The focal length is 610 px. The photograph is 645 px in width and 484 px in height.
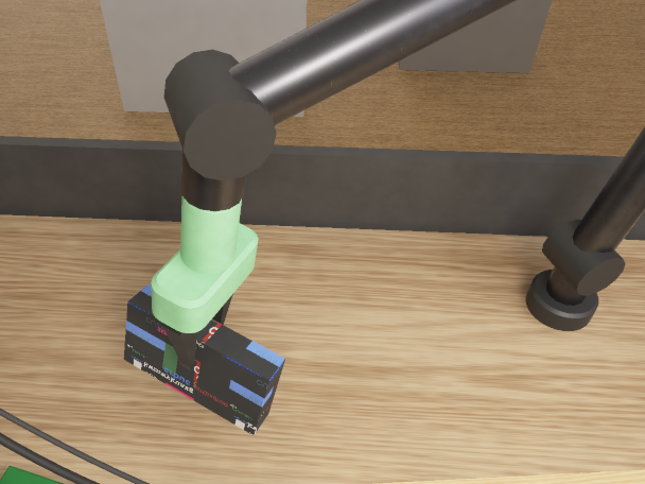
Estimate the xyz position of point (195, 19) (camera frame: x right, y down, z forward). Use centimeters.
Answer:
(-48.4, -84.7, 229.7)

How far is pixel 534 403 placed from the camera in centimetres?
73.6

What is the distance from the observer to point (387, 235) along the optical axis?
3.049 ft

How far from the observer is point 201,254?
1.610 ft

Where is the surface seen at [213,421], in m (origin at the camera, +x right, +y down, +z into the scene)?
(-0.126, 0.208, 0.698)

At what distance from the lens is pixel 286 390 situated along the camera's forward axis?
73.2 centimetres

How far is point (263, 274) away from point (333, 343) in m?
0.151

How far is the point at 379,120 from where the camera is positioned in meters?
2.603

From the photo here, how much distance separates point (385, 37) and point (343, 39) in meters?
0.029

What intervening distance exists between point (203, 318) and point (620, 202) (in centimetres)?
48.0

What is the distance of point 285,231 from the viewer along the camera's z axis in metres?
0.926

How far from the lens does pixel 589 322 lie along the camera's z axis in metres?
0.821

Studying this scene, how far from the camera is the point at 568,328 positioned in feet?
2.643
